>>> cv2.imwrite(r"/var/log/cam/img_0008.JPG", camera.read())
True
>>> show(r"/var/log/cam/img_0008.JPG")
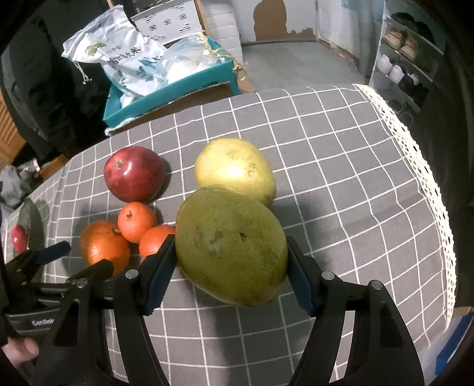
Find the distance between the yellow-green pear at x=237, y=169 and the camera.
14.3 centimetres.
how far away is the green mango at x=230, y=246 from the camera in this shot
8.0 centimetres.
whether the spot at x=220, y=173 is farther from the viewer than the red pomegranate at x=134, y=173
No.
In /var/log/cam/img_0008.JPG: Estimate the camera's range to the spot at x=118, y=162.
17.3 centimetres.
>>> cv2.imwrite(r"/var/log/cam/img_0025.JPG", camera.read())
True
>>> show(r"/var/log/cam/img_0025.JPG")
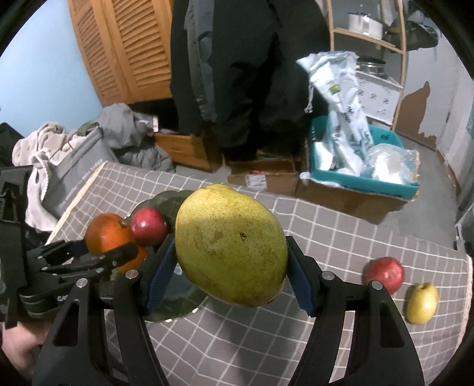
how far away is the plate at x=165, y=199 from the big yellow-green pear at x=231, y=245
31.3 centimetres.
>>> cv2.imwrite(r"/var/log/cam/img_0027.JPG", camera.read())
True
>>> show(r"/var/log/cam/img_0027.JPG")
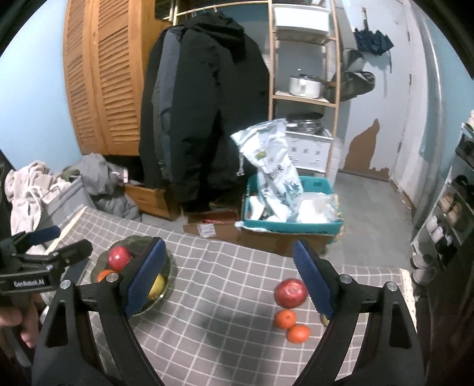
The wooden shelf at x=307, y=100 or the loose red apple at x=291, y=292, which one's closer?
The loose red apple.
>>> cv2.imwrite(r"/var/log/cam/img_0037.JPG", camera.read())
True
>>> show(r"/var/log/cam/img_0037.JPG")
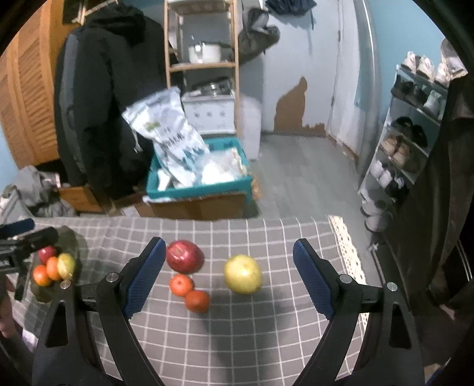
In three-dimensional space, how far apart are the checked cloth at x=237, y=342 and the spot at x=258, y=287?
11.4 centimetres.
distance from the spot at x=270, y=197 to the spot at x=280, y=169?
29.6 centimetres.
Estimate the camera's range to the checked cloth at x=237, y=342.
24.3 centimetres.
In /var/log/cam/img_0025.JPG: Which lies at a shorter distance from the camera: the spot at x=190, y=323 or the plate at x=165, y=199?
The spot at x=190, y=323.
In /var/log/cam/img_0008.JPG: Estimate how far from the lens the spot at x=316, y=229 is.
16.6 centimetres.
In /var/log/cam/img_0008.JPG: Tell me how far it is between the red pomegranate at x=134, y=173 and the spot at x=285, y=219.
16.3 centimetres.
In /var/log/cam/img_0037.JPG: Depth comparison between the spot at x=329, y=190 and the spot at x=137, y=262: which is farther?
The spot at x=329, y=190.
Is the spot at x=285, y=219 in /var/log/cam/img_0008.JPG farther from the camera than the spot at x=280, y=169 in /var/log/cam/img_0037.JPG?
No.
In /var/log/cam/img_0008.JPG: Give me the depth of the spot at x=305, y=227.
17.1 centimetres.
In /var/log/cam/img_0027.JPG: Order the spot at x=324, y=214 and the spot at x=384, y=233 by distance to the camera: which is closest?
The spot at x=324, y=214.
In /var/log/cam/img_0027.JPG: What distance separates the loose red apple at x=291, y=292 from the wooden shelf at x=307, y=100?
70.4 centimetres.
